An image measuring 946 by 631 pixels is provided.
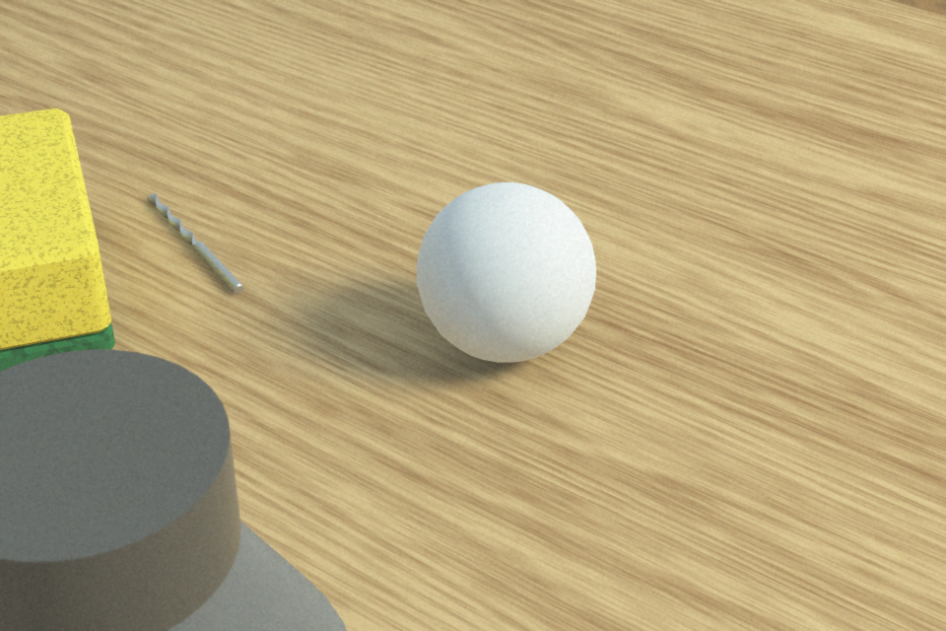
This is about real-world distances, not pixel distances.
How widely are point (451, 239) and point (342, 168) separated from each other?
10.2cm

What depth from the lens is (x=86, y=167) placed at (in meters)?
0.419

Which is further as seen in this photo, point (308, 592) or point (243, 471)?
point (243, 471)

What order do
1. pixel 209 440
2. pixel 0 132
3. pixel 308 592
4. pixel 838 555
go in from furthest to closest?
pixel 0 132, pixel 838 555, pixel 308 592, pixel 209 440

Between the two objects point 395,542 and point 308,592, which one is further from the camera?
point 395,542

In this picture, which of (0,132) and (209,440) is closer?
(209,440)

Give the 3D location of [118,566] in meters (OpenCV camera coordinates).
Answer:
(-0.032, 0.023, 0.129)

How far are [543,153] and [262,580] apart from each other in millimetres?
290

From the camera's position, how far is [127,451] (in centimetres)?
13.8

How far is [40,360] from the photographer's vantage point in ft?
0.488

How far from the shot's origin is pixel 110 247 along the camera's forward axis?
1.267ft

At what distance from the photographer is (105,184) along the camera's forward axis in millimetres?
411

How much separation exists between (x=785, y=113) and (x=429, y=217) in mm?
126

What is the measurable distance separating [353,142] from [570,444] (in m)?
0.145

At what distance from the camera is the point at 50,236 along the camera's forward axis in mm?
335

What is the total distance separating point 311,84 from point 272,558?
0.320 metres

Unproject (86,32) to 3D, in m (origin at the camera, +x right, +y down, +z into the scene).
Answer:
(-0.132, -0.096, 0.488)

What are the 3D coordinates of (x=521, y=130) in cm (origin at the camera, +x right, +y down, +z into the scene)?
(1.5, -5.7, 43.9)

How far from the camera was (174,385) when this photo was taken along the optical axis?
0.146 metres

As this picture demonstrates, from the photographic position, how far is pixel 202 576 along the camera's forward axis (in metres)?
0.138

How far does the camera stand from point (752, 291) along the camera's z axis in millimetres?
375

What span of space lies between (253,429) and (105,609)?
0.198 metres

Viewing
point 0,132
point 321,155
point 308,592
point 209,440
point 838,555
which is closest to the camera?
point 209,440
